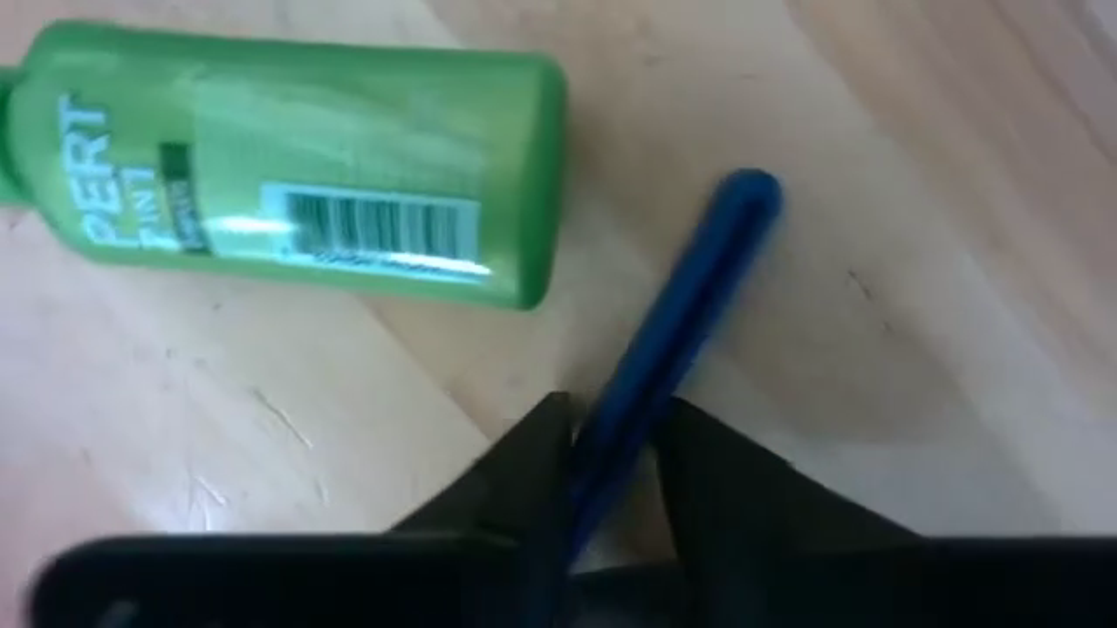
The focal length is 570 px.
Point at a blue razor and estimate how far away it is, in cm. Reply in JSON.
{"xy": [679, 306], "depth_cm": 9.8}
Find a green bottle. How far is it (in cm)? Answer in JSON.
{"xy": [287, 166], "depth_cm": 7.4}
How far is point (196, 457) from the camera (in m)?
0.115
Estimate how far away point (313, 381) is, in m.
0.111
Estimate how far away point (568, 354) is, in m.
0.107
